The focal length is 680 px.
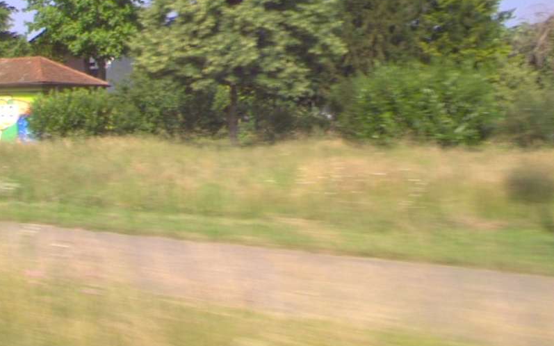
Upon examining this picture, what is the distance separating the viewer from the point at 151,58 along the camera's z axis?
16548mm

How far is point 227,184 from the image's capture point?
9.65 metres

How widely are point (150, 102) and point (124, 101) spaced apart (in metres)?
5.70

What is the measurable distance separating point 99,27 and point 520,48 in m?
18.7

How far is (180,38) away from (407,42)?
10.7 m

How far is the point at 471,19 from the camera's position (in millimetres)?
25376

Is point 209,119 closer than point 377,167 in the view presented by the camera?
No

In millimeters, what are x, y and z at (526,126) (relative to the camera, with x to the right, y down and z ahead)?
(5270, -978, 14994)

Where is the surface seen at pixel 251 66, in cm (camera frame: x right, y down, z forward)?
(-60, -244, 1613)

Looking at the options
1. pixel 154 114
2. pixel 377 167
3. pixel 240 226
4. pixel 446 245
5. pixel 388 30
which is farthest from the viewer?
pixel 154 114

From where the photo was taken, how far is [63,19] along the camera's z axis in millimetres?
32803

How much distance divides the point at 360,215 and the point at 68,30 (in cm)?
2644

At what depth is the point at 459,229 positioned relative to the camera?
8.00 metres

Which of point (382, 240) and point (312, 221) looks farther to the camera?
point (312, 221)

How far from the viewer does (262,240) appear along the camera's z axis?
303 inches

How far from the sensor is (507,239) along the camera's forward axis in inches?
294

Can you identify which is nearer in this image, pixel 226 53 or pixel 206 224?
pixel 206 224

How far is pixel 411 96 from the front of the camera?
1636 cm

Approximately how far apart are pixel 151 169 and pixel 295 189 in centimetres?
255

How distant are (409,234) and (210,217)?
8.70 feet

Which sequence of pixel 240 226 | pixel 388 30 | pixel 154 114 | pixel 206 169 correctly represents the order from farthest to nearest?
pixel 154 114, pixel 388 30, pixel 206 169, pixel 240 226

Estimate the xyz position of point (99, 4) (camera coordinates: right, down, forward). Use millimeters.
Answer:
(-8416, -7637, 31228)

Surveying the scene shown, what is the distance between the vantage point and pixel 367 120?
60.2 ft
